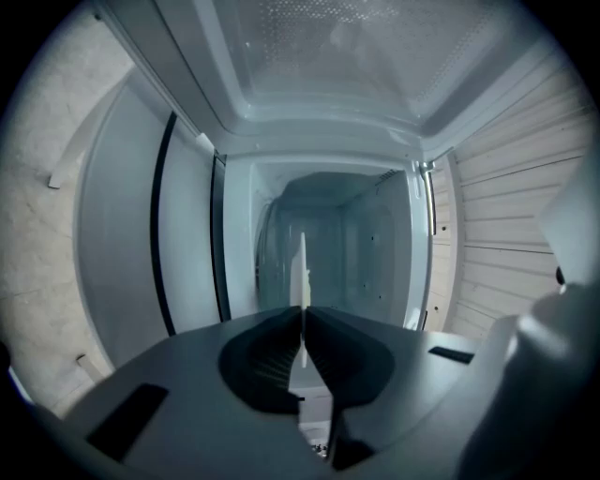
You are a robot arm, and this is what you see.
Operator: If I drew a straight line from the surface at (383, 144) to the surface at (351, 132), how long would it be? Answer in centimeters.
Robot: 4.0
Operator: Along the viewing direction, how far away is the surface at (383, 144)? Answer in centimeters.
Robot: 11.8
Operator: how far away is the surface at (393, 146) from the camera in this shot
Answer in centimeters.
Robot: 11.8
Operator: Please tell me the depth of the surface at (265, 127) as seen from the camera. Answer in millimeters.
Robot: 100
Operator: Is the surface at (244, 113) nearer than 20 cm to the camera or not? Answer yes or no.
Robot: yes
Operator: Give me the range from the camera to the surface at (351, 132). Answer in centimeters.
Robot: 10.9
